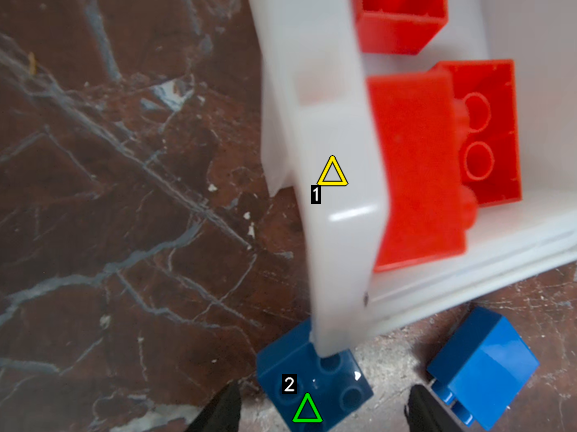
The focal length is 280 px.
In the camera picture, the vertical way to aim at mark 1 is up.
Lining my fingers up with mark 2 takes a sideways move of 5 mm to the left.
